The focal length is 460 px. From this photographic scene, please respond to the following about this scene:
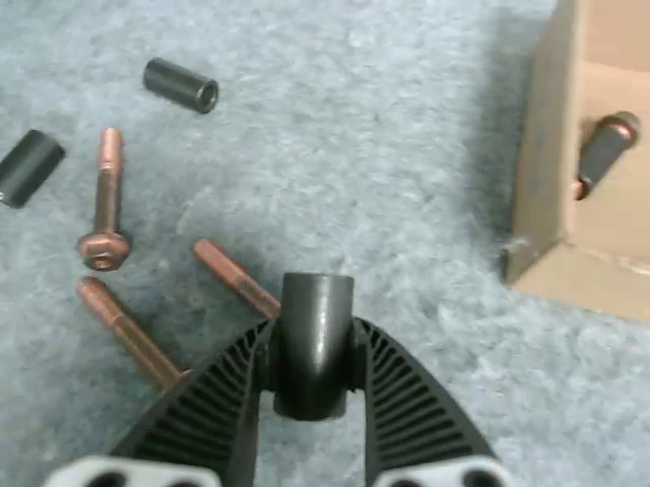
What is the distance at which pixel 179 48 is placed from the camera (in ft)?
0.843

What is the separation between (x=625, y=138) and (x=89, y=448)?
0.260 meters

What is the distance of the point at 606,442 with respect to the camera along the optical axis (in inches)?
6.73

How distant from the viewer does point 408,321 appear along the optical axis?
0.190m

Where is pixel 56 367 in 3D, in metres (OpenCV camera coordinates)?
(-0.109, 0.048, 0.178)

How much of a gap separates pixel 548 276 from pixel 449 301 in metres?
0.040

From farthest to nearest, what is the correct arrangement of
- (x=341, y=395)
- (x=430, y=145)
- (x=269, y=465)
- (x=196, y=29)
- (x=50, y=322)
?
(x=196, y=29) → (x=430, y=145) → (x=50, y=322) → (x=269, y=465) → (x=341, y=395)

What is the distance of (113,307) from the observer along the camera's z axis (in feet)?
0.602

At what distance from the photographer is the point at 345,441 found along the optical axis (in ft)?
0.556

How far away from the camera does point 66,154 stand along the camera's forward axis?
0.223 metres

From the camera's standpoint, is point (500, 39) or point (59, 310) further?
point (500, 39)

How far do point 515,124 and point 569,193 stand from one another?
0.305ft

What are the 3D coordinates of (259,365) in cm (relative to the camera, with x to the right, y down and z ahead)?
(-1.9, 2.9, 11.0)

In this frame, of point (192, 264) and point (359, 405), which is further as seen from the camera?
point (192, 264)

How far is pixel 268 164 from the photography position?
22.3 cm

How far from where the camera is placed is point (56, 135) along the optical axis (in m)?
0.228

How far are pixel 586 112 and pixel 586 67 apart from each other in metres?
0.033

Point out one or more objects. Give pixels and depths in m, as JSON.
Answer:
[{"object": "black sleeve", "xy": [316, 346], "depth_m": 0.118}]
